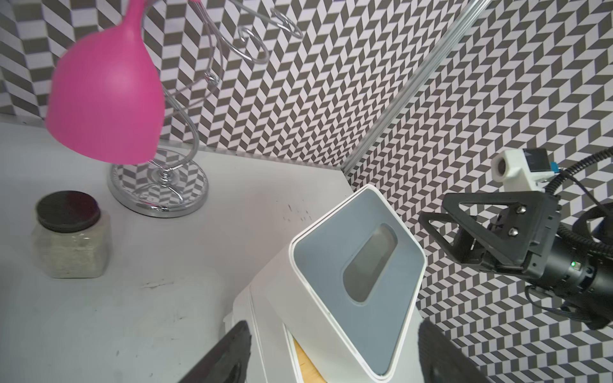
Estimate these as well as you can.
**Question:** How do I get my jaws over to the pink goblet? Need all three directions.
A) 0.191 m left, 0.079 m down, 0.146 m forward
B) 0.191 m right, 0.079 m down, 0.146 m forward
C) 0.191 m left, 0.079 m up, 0.146 m forward
D) 0.191 m right, 0.079 m up, 0.146 m forward
**Answer:** C

**Question:** How should I move, left or right, to get my gripper in line with the grey-lidded tissue box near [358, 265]?
A) left
B) right
**Answer:** B

**Question:** Is the fingertip distance to the small dark-capped jar shorter than 0.2 m?
A) Yes
B) No
**Answer:** B

